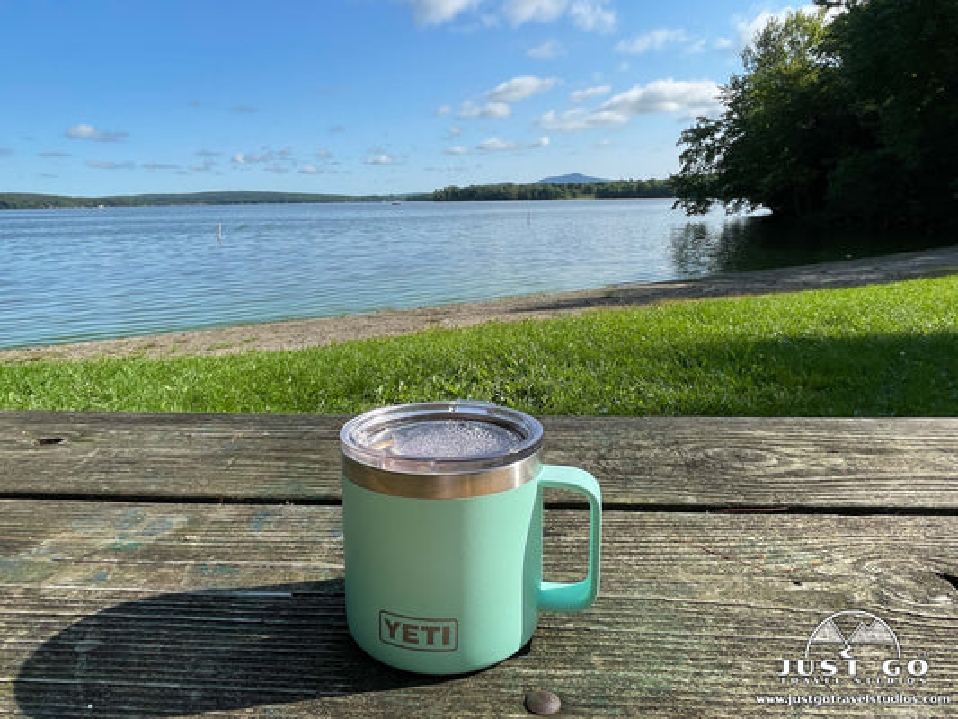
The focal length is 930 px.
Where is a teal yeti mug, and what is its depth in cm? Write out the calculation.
Location: (452, 534)
Opposite edges: (444, 405), (459, 671)
Span in pixels = √((459 - 444)² + (671 - 405)²) = 266 px
Actual span ≈ 12.8 cm
Distance = focal length × actual span / span in pixels = 930 × 12.8 / 266 = 44.8 cm
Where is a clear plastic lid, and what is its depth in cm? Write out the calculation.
Location: (441, 437)
Opposite edges: (340, 439), (541, 435)
Span in pixels = √((541 - 340)² + (439 - 435)²) = 201 px
Actual span ≈ 9.8 cm
Distance = focal length × actual span / span in pixels = 930 × 9.8 / 201 = 45.3 cm
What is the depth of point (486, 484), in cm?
44.5
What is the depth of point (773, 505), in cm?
47.2
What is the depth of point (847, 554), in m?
0.463
